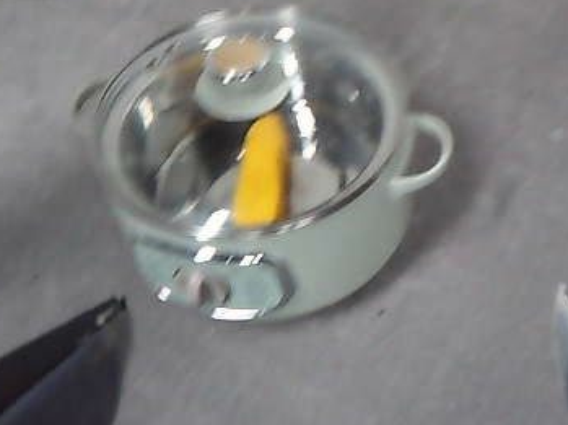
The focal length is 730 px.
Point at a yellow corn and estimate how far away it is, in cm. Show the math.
Pixel: (262, 168)
Opposite edges: (238, 169), (290, 172)
Apparent size = sqrt((290 - 238)**2 + (172 - 169)**2) = 52 px
True size ~ 4.2 cm
Depth = focal length * true size / apparent size = 730 * 4.2 / 52 = 59.0 cm
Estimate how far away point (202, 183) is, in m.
0.65
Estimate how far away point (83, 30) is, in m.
0.83
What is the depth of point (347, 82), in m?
0.60
